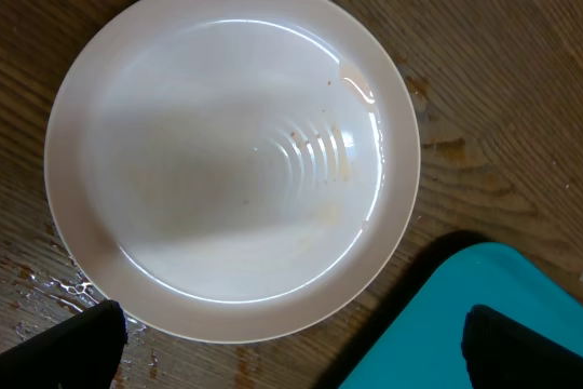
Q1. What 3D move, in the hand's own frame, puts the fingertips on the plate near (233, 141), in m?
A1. left by 0.033 metres; up by 0.015 metres; forward by 0.114 metres

